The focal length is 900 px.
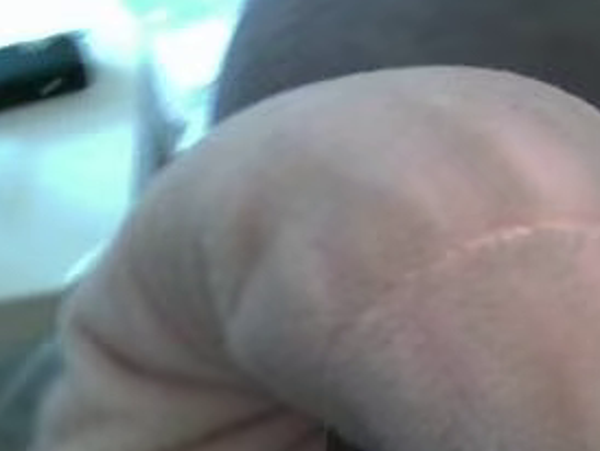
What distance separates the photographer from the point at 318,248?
0.068 metres

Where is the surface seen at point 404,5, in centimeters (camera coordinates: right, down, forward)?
(5.2, -10.8, 44.4)

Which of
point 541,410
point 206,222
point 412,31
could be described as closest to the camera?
point 541,410

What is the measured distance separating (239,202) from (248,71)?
361 mm

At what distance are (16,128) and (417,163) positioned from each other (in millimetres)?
804

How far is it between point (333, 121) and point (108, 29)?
2.924 feet

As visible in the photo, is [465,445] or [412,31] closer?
[465,445]

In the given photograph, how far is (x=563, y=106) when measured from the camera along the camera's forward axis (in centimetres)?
7.6

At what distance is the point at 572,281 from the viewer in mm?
59

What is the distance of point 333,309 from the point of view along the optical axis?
0.065 meters

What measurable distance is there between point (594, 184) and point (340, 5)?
39.9cm

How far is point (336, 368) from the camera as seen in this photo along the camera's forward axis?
0.212 feet

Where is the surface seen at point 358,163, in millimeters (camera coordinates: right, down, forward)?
(5, -5, 71)

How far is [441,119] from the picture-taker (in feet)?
0.240

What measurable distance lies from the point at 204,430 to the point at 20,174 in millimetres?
707

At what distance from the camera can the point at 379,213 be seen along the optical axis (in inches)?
2.61

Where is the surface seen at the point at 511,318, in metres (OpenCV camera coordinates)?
(0.014, 0.006, 0.058)

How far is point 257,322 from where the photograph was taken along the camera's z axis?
0.075 m

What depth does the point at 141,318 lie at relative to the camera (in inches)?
4.27

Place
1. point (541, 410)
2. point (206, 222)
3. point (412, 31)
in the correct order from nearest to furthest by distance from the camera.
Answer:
point (541, 410)
point (206, 222)
point (412, 31)

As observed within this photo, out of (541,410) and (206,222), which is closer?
(541,410)
